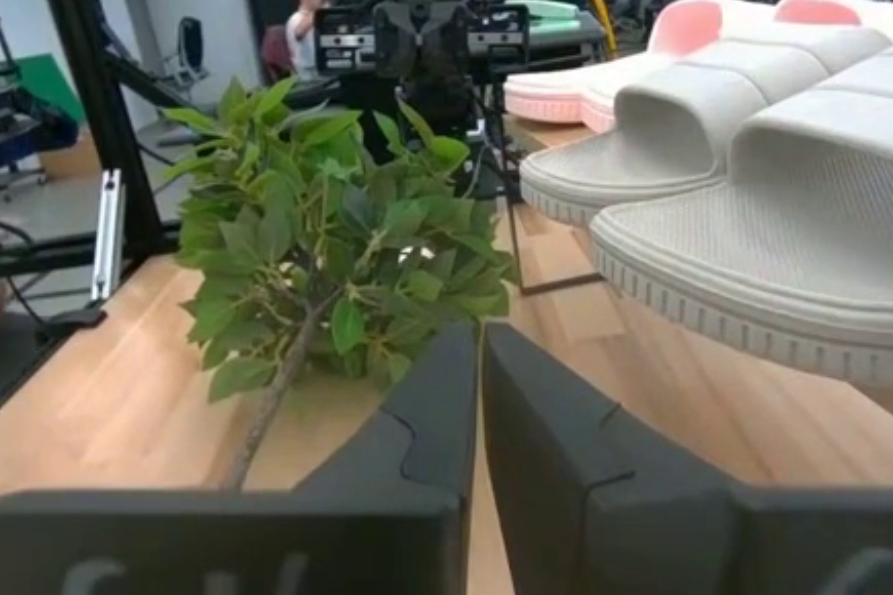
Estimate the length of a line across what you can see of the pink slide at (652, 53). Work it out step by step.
Actual span ≈ 16.7 cm
Edge pixels: (516, 116), (759, 4)
Span in the image = √((759 − 516)² + (116 − 4)²) = 268 px
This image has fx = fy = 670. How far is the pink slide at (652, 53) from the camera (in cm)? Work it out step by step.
Depth = focal length × actual span / span in the image = 670 × 16.7 / 268 = 41.8 cm
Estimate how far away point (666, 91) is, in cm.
25.8
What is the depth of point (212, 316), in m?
0.417
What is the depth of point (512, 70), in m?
0.595
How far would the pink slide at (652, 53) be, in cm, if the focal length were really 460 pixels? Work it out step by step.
Depth = focal length × actual span / span in the image = 460 × 16.7 / 268 = 28.7 cm
